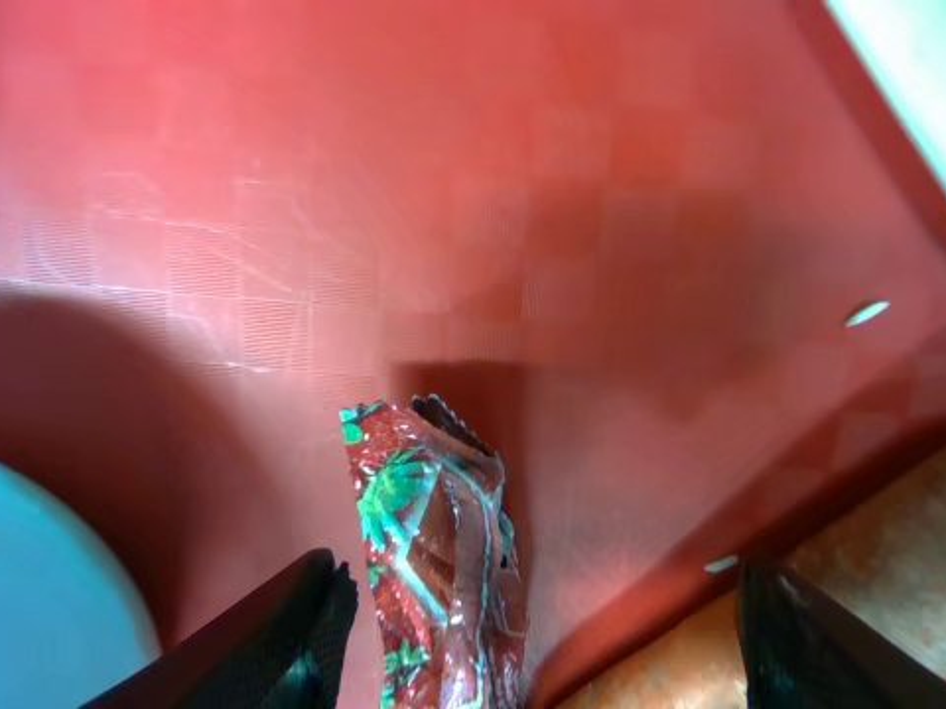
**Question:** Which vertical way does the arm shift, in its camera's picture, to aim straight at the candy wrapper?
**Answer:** up

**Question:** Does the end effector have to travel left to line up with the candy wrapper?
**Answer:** yes

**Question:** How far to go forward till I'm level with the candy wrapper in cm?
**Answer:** approximately 0.8 centimeters

